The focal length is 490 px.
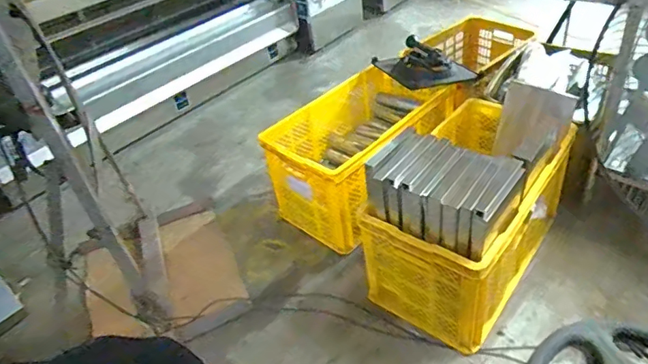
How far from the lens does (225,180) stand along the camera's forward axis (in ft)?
6.795

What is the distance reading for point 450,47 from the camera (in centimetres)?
222.4

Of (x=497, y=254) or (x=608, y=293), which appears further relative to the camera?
(x=608, y=293)

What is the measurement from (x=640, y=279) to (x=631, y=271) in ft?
0.109

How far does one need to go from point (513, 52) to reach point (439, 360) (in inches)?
46.21

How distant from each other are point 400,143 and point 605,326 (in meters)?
0.700

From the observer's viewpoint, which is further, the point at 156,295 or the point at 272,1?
the point at 272,1

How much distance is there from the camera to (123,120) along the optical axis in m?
2.244

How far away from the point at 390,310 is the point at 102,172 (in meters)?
1.351

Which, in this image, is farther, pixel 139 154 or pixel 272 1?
pixel 272 1

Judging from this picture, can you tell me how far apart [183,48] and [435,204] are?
5.757 ft

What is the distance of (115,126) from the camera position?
2.202 m

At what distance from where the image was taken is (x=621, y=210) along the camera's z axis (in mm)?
1491

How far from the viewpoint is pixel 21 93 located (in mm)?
1071

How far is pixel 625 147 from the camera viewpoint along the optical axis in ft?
4.795

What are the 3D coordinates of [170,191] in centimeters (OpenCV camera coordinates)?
(-61.5, 3.5, 200.9)

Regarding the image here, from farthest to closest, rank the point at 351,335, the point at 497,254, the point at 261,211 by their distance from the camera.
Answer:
1. the point at 261,211
2. the point at 351,335
3. the point at 497,254

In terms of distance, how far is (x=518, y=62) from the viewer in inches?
71.48

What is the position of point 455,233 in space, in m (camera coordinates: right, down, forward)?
(0.291, 0.112, 1.080)

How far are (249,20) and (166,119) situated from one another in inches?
28.04

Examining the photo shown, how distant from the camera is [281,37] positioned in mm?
2783

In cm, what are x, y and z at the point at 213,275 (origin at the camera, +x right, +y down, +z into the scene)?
(-35.0, 29.7, 160.1)

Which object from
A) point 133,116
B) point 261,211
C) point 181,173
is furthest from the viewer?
point 133,116
